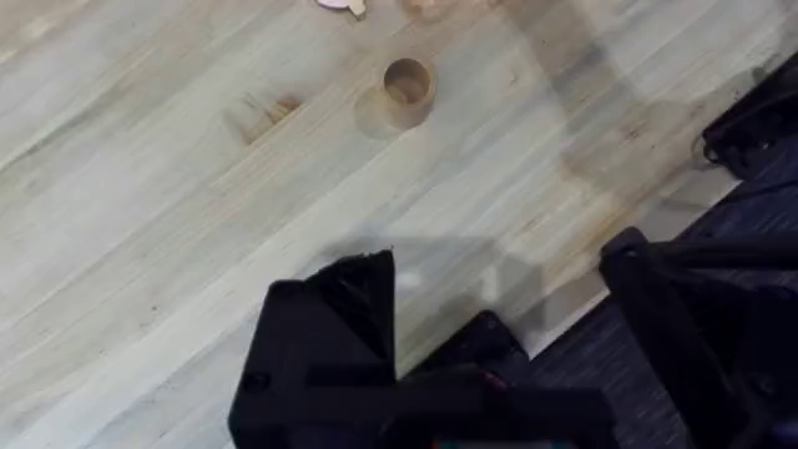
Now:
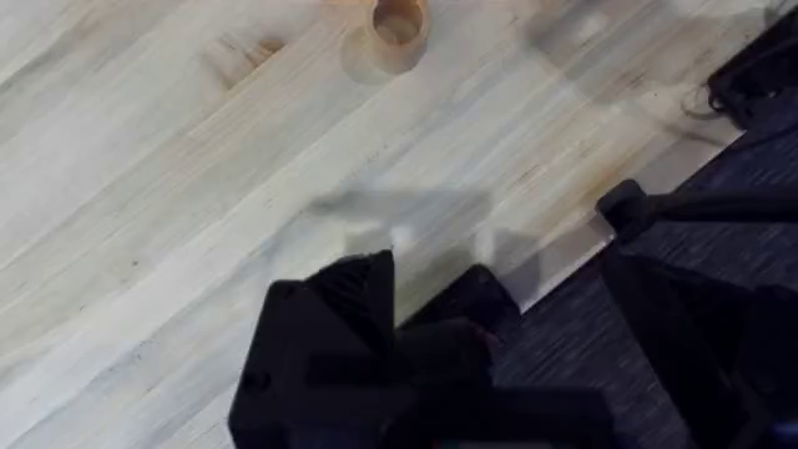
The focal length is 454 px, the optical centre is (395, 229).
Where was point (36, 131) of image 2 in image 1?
[70, 183]
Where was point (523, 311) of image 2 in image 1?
[531, 357]
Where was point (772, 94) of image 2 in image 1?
[765, 145]
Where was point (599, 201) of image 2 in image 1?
[602, 248]
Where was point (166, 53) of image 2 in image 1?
[193, 111]
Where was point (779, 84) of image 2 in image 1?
[773, 136]
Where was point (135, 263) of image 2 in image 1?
[154, 308]
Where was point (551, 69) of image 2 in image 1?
[551, 125]
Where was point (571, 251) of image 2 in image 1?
[577, 297]
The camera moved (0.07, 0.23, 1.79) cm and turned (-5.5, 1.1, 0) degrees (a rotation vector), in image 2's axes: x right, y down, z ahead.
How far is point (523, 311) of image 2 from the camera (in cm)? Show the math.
Same point in image 1: (531, 357)
Lens distortion: small
With the camera's turn undone = (531, 357) rotated by (5.5, -1.1, 0) degrees = (519, 310)
Disparity in x = 519 - 523 = -4 px, too small to triangulate
Depth by eye: about 46.6 cm
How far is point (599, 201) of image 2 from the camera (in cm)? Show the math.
Same point in image 1: (602, 248)
Lens distortion: small
With the camera's turn undone = (602, 248) rotated by (5.5, -1.1, 0) degrees = (592, 204)
Disparity in x = 592 - 599 = -7 px, too small to triangulate
Depth by eye: about 46.4 cm
